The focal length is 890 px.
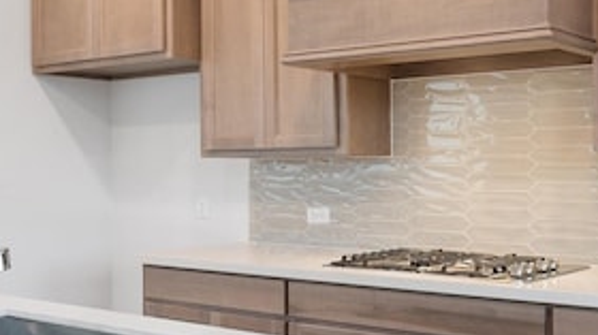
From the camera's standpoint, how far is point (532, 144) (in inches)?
130

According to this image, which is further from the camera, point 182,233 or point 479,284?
point 182,233

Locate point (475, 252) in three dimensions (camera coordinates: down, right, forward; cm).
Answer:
(33, 69, 342)

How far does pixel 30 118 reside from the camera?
14.9ft

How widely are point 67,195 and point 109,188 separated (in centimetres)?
29

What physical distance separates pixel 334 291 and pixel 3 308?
4.01 feet

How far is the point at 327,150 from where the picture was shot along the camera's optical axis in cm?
358

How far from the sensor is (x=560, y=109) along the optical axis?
3222 millimetres

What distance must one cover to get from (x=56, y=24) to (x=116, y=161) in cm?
85

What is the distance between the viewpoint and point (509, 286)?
2.62 m

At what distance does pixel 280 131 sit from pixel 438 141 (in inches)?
25.8

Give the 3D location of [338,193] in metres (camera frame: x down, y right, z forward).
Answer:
(0.11, 0.18, 3.96)

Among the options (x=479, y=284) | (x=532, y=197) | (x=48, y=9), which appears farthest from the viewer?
(x=48, y=9)

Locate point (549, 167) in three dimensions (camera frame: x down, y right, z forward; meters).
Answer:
(0.00, 0.93, 3.26)

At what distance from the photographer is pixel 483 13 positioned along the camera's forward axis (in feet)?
9.20

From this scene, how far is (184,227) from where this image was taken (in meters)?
4.58

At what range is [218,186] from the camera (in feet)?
14.5

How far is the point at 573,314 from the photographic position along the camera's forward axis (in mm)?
2502

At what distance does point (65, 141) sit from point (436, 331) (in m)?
2.60

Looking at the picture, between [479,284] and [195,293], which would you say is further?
[195,293]

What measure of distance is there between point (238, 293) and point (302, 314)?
1.11 feet

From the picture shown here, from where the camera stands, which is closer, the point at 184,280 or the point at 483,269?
the point at 483,269

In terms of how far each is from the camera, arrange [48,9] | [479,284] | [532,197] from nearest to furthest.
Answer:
[479,284], [532,197], [48,9]
